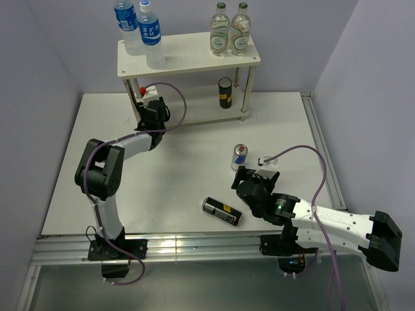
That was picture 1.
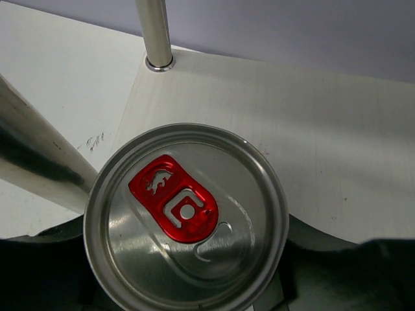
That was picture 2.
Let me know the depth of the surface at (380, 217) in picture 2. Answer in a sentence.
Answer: I'd estimate 8.0 inches.
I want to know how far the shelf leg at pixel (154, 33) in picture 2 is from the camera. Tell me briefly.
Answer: Estimated at 8.5 inches.
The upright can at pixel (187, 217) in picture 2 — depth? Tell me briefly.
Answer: About 3.0 inches from the camera.
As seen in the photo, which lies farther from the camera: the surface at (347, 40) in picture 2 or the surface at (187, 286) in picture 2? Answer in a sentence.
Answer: The surface at (347, 40) in picture 2, it's more distant.
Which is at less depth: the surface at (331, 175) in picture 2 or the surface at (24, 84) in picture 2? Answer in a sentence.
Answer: Pretty sure it's the surface at (331, 175) in picture 2.
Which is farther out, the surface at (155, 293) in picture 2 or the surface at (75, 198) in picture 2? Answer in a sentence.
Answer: I think the surface at (75, 198) in picture 2.
